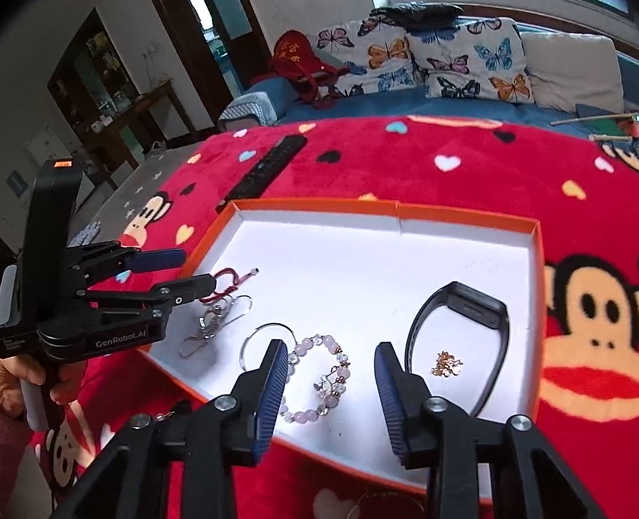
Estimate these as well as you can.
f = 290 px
camera to the spot at x=424, y=298 distance pls
A. 19.7 cm B. 41.8 cm
A. 19.7 cm
What's the z-distance of the spot at x=422, y=432 from the camera?
A. 6.7 cm B. 14.3 cm
A. 6.7 cm
How far is the spot at x=399, y=158 from me, looking through this camera?
A. 15.9 cm B. 31.6 cm
B. 31.6 cm
What distance is the spot at x=266, y=172 from the camera at?
A. 19.9 cm B. 35.2 cm
B. 35.2 cm
What is the depth value of the spot at x=344, y=240?
A. 38.6 cm B. 58.0 cm C. 25.7 cm
C. 25.7 cm
Compute the depth of the spot at x=368, y=283 in camera coordinates.
A. 22.1 cm B. 38.5 cm C. 116.9 cm D. 67.1 cm
A. 22.1 cm
Can you estimate how far the spot at x=344, y=240 is from the spot at x=399, y=158?
A. 23.3 cm B. 39.6 cm C. 13.7 cm
C. 13.7 cm
Kindly provide the distance between the spot at x=202, y=350 and the spot at x=368, y=283.
A. 22.5 cm B. 32.9 cm C. 10.5 cm D. 15.4 cm
D. 15.4 cm
